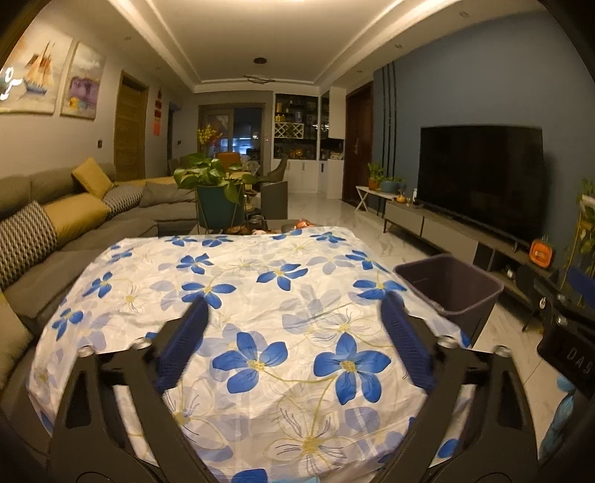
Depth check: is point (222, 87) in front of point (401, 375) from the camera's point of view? No.
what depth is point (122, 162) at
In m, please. 2.19
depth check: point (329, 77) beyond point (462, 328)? Yes.
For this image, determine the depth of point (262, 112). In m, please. 4.36
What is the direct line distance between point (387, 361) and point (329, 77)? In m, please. 4.66
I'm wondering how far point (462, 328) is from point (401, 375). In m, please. 0.22
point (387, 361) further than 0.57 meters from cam No.
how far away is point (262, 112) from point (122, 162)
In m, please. 3.19
